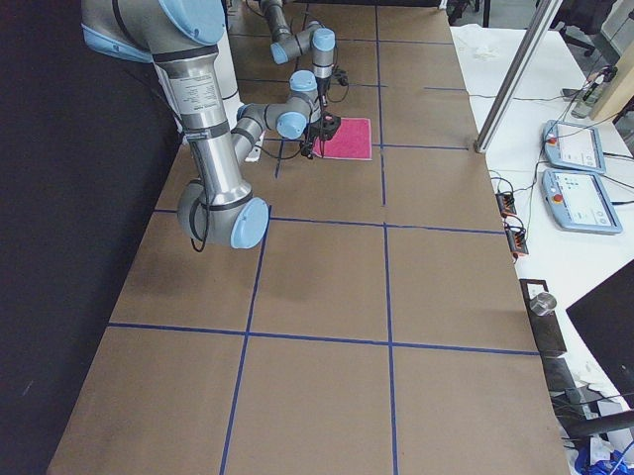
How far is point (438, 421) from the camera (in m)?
0.899
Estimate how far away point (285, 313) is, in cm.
106.1
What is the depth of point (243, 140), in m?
1.015
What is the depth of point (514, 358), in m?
0.981
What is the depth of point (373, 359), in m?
0.983
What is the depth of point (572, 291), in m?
1.208
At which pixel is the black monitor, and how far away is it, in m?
(603, 320), 0.884 m
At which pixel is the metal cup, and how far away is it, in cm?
(544, 303), 109.4 cm
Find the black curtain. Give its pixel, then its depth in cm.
(90, 138), 101.7 cm
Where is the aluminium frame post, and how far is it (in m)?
(542, 18), 1.021 m
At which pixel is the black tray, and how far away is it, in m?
(546, 333), 1.061 m
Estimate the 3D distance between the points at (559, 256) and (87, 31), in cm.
148.3
